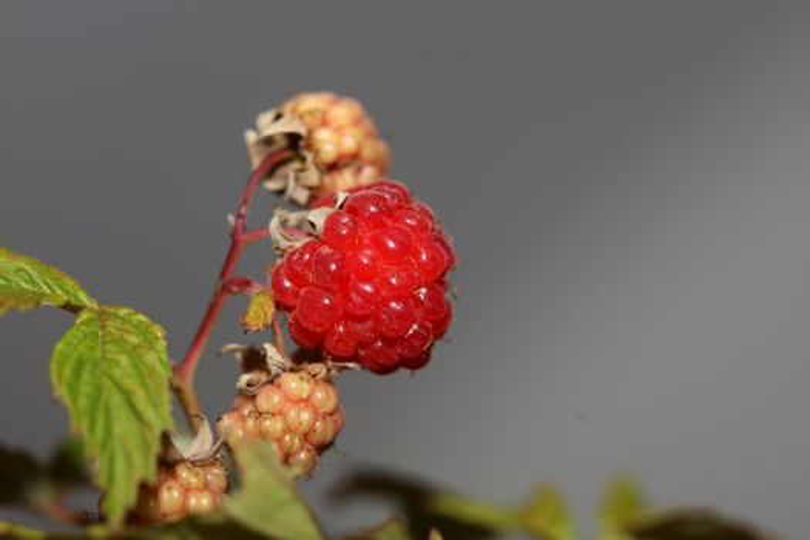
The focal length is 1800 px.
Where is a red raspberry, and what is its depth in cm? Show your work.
Location: (371, 281)
Endpoints: (327, 354), (417, 201)
Span in pixels = √((417 - 327)² + (354 - 201)²) = 178 px
Real span ≈ 1.7 cm
Distance from the camera = focal length · real span / span in pixels = 1800 · 1.7 / 178 = 17.2 cm
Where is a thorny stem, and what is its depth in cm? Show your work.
Location: (222, 290)
Endpoints: (185, 417), (272, 151)
Span in pixels = √((272 - 185)² + (417 - 151)²) = 280 px
Real span ≈ 2.7 cm
Distance from the camera = focal length · real span / span in pixels = 1800 · 2.7 / 280 = 17.4 cm
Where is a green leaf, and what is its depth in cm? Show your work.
Location: (116, 397)
Endpoints: (105, 307), (122, 519)
Span in pixels = √((122 - 105)² + (519 - 307)²) = 213 px
Real span ≈ 1.9 cm
Distance from the camera = focal length · real span / span in pixels = 1800 · 1.9 / 213 = 16.1 cm
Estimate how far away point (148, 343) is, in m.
0.163
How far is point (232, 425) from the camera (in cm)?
16.6
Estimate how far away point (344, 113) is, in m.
0.193
